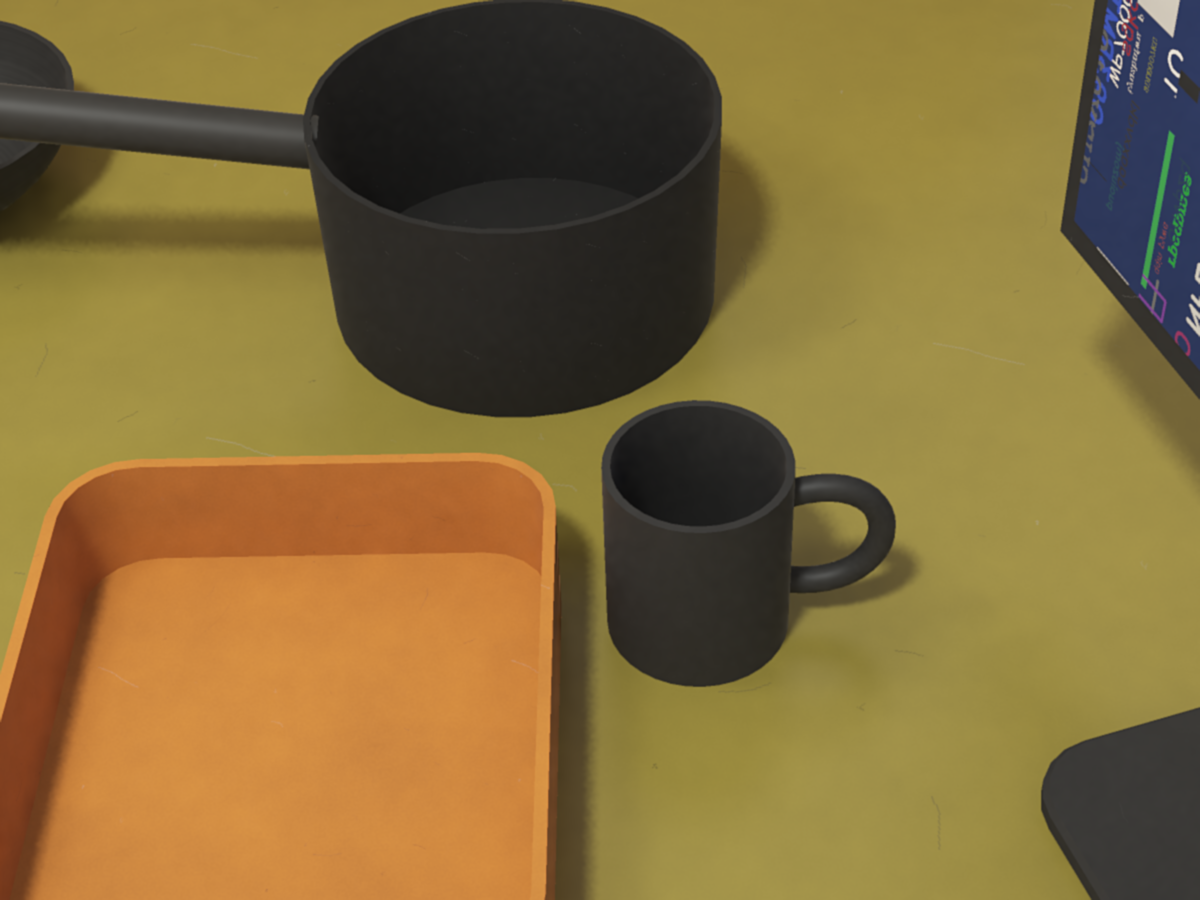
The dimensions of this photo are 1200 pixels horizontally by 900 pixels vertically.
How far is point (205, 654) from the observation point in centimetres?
76.2

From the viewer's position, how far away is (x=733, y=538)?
70.0 centimetres

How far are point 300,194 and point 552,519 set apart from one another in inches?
11.83

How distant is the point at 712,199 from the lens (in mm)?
852

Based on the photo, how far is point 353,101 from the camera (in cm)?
89.8

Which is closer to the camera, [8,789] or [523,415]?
[8,789]

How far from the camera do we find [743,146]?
0.993 meters

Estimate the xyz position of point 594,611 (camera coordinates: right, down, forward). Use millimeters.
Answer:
(-2, 60, 776)

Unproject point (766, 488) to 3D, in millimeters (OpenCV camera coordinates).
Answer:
(59, 14, 751)

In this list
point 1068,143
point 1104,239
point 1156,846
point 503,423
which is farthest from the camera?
point 1068,143

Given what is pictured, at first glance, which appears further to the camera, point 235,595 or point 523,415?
point 523,415

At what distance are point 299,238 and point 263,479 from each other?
0.209 m

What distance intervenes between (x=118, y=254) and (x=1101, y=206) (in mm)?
445

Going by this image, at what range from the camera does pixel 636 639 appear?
74.4 centimetres

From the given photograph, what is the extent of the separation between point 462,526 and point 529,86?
24.6cm

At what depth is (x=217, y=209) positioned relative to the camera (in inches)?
38.12

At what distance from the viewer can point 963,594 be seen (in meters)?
0.777
